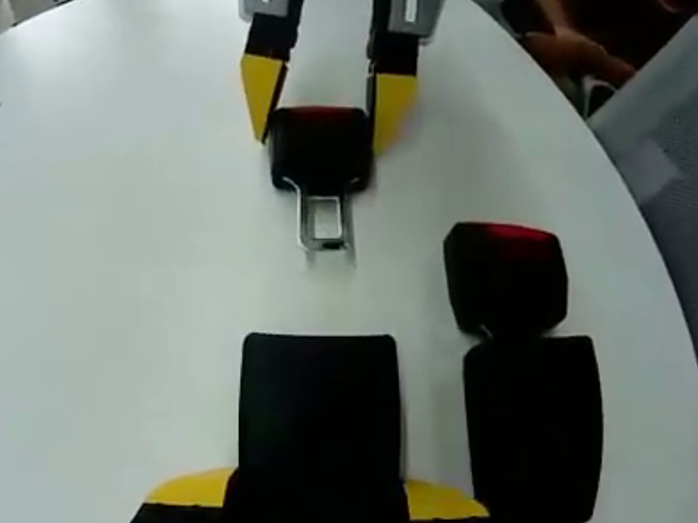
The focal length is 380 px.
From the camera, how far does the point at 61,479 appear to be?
0.329ft

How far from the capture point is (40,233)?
0.159 m

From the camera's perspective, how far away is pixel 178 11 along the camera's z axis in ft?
1.079

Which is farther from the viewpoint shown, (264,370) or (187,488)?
(264,370)

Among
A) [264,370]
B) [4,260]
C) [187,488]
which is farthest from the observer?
[4,260]

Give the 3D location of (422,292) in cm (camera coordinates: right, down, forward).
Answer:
(3.3, 1.4, 16.6)

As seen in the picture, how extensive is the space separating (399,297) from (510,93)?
230 millimetres

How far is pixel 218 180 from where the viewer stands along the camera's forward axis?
18.8cm

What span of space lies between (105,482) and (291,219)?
0.474 ft

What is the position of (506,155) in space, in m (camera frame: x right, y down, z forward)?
(0.105, -0.071, 0.229)

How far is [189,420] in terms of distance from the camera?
124 mm

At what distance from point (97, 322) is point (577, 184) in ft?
0.982

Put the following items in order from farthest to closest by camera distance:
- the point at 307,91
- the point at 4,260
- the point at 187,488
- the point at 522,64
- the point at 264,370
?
the point at 522,64 > the point at 307,91 > the point at 4,260 > the point at 264,370 > the point at 187,488

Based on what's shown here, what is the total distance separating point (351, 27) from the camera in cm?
31.2

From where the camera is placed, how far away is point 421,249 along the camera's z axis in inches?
7.03

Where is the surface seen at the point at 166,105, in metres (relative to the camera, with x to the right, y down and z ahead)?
(-0.122, -0.111, 0.223)

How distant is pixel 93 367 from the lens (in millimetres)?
129

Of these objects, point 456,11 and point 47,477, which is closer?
point 47,477

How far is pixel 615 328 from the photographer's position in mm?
170

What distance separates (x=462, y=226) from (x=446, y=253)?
1.7 centimetres

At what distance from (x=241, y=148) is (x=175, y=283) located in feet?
0.297

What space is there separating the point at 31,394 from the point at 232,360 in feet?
0.328

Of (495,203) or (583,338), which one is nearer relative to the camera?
(583,338)
